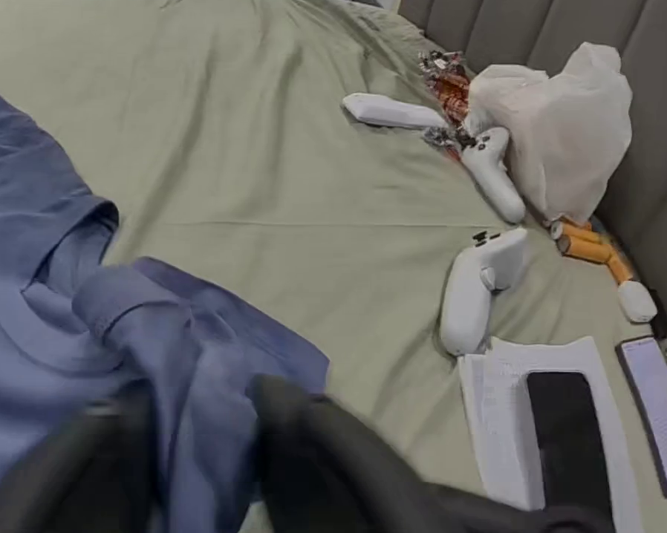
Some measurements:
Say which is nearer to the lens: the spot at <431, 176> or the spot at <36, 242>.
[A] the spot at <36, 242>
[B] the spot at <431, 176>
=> [A] the spot at <36, 242>
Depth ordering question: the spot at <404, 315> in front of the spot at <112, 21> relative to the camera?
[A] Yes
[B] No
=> [A] Yes
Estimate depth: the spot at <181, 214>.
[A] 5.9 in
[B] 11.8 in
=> [B] 11.8 in
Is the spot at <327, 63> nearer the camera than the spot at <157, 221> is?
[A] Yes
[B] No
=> [B] No
